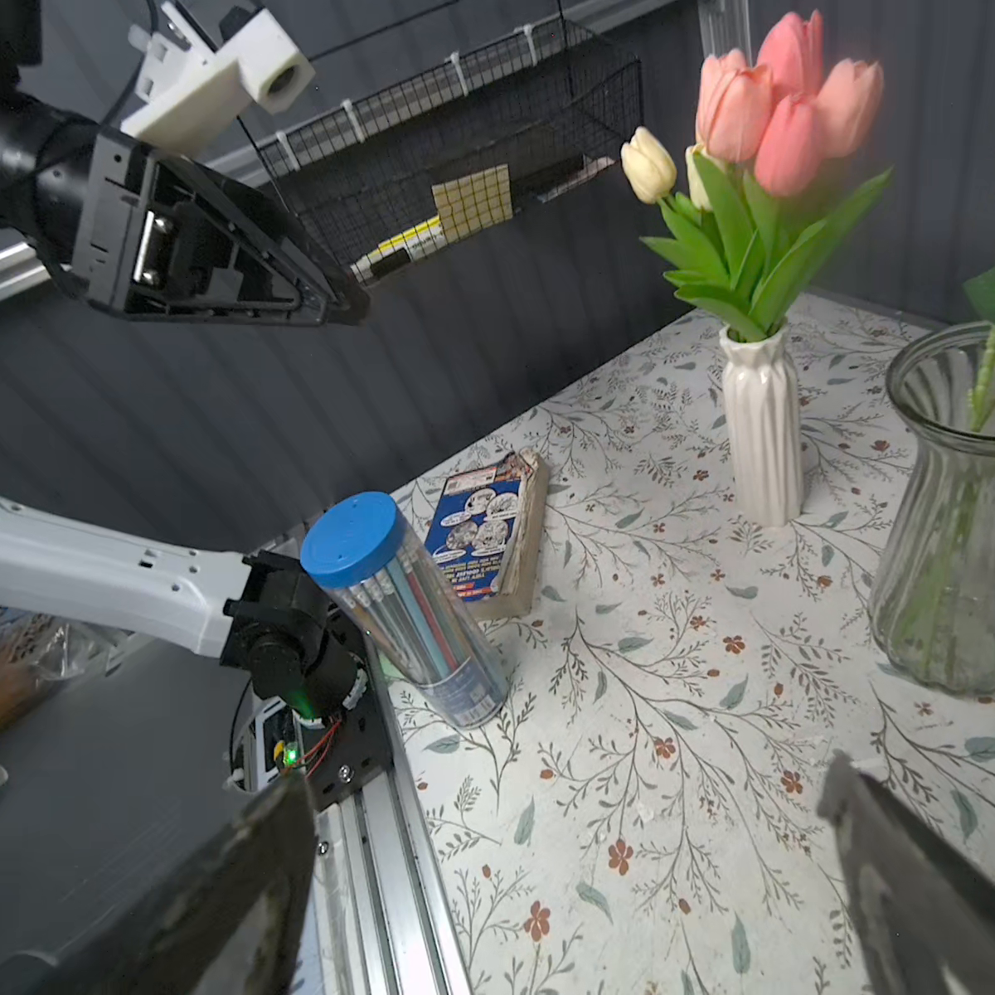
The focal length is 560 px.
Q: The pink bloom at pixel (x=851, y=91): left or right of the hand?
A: right
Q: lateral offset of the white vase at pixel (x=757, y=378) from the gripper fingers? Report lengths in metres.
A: right 0.131 m
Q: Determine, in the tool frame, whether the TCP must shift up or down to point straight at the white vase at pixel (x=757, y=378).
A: down
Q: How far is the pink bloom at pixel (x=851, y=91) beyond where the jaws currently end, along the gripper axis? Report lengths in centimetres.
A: approximately 29.2 cm
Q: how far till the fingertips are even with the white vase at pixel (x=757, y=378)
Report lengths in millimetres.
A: approximately 355 mm
